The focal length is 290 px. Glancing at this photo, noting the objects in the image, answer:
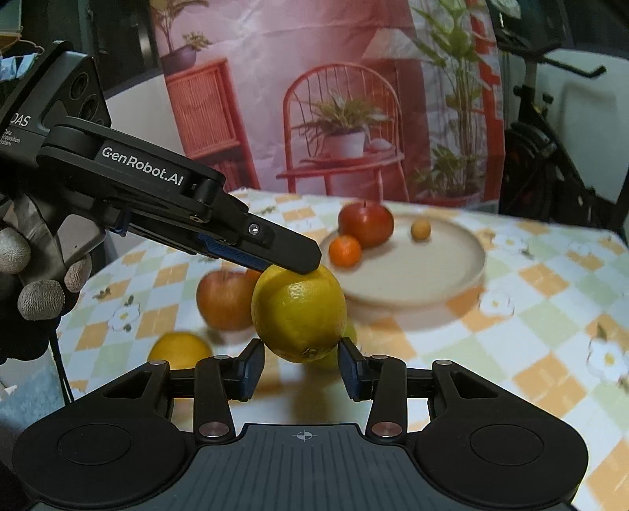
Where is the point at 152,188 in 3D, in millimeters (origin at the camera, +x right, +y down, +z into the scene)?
(-54, -31, 93)

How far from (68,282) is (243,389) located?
0.351 feet

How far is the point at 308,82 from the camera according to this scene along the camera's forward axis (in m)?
0.791

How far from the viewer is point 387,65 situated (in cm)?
77.5

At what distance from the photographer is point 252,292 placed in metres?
0.271

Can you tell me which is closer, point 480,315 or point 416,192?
point 480,315

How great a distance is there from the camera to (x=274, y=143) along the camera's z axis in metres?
0.890

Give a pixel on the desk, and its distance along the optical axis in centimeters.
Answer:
[531, 299], 23.8 centimeters

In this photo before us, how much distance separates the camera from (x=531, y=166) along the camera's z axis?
0.897m

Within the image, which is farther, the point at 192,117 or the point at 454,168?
the point at 454,168

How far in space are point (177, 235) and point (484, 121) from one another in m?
1.241

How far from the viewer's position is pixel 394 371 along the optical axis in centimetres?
8.7

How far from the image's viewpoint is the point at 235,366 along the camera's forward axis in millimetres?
102

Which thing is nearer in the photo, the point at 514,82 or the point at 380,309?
the point at 380,309

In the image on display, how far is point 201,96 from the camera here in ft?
2.498

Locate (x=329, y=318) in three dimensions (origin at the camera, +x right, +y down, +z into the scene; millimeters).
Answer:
(12, 20, 134)

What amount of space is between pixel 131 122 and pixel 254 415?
52.57 inches

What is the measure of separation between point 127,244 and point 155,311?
3.929 ft
